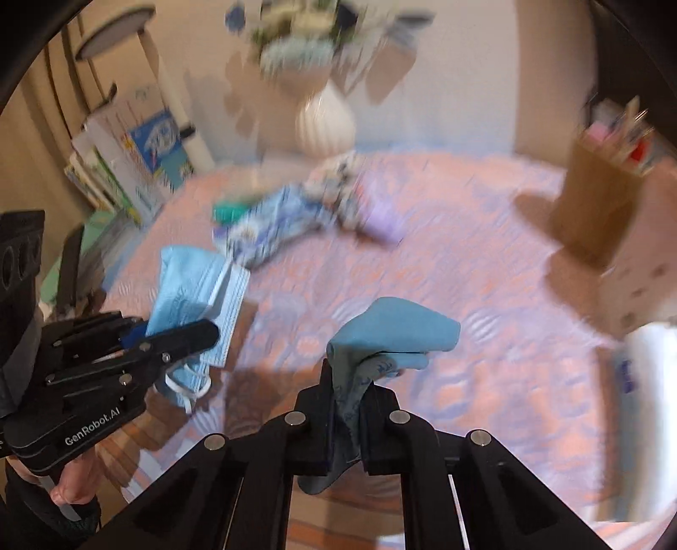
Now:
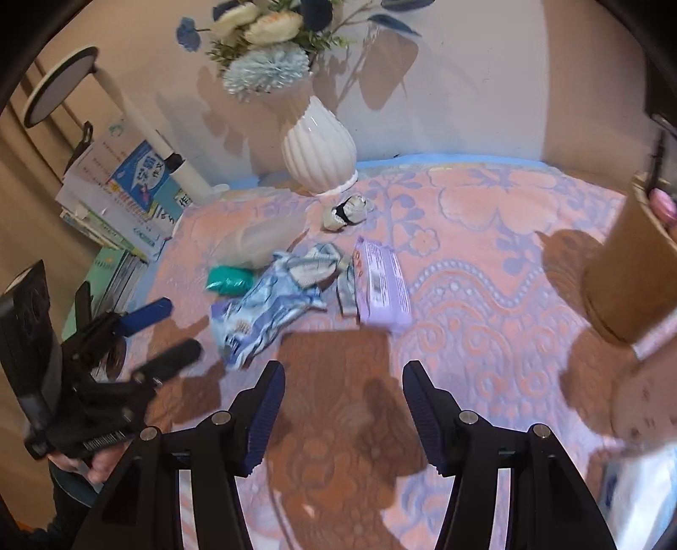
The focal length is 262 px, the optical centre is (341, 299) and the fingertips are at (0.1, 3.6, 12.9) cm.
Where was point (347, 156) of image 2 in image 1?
[349, 133]
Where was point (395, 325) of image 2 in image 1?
[392, 231]
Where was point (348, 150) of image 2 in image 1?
[351, 128]
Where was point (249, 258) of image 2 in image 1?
[261, 189]
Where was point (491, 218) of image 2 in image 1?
[469, 179]
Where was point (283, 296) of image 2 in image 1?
[290, 211]
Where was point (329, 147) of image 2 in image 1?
[337, 121]
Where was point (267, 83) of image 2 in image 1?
[300, 63]
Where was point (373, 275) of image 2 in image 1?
[374, 191]
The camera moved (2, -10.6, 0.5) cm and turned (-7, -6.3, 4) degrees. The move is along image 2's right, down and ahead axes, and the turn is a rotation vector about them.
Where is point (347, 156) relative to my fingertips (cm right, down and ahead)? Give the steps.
In image 1: (349, 133)
Lens distortion: too large to triangulate
Estimated depth ≈ 28.1 cm
Right of the camera ≈ 0.7 cm
Down from the camera ≈ -17.1 cm
Offset = (right, down, depth) - fingertips = (0.7, -17.1, 28.1) - (0.1, 3.6, 12.9) = (0.6, -20.7, 15.2) cm
Between the fingers? no
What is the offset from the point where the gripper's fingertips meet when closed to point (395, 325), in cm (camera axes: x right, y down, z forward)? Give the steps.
In image 1: (392, 231)
Lens distortion: small
Without the rotation = (392, 231) rotated by (7, 6.3, -4) degrees = (419, 188)
Parallax in y = 188 - 325 = -137 px
Pixels from centre = 188 - 299 = -111 px
Depth = (focal length × move down - pixels from centre × move ahead) / parallax = (262 × (-10.6) - (-111) × 0.5) / (-137) = (-2777.2 - (-55.5)) / (-137) = -2721.7 / (-137) = 19.9 cm
Right of the camera ≈ 4.2 cm
Down from the camera ≈ 2.1 cm
Offset = (right, down, depth) - fingertips = (4.2, 2.1, 19.9) - (0.1, 3.6, 12.9) = (4.1, -1.5, 7.0) cm
Between the fingers? no
